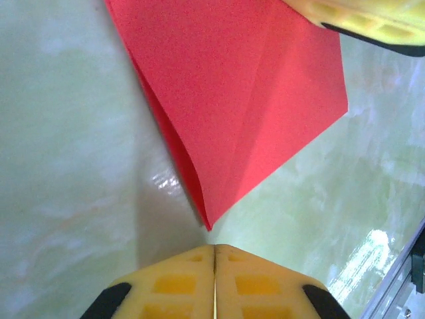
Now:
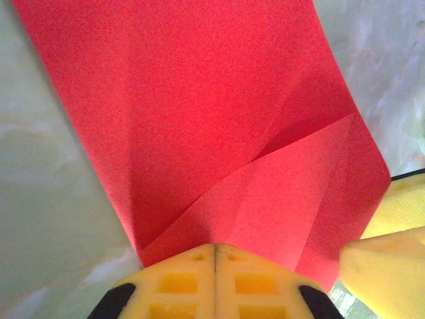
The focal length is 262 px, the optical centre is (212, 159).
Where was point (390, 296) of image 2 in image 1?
out of view
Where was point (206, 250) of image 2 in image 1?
moved
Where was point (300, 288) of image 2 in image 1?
on the gripper
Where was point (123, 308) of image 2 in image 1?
on the gripper
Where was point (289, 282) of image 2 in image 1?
on the gripper
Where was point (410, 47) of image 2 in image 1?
out of view
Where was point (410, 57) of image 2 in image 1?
out of view
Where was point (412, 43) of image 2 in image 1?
out of view
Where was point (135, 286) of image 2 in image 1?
on the gripper
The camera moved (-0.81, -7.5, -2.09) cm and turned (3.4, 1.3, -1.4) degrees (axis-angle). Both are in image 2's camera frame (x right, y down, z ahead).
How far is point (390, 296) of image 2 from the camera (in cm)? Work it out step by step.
In image 1: out of view, so can't triangulate
Estimated depth ≈ 8.1 cm
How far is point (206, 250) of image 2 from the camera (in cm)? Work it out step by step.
In image 1: it moved, so can't triangulate
Estimated depth ≈ 8.4 cm
